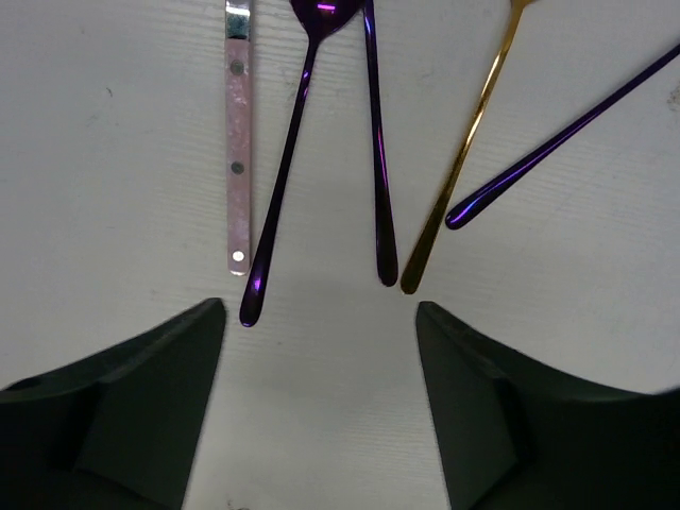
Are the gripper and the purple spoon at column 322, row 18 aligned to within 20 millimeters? no
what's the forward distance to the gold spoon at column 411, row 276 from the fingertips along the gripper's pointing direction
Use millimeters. around 60 millimeters
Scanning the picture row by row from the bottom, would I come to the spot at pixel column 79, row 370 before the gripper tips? yes
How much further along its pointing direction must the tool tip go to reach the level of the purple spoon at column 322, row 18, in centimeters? around 12.4 centimeters
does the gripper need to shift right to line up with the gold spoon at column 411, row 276 yes
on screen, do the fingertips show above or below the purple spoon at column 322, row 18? below
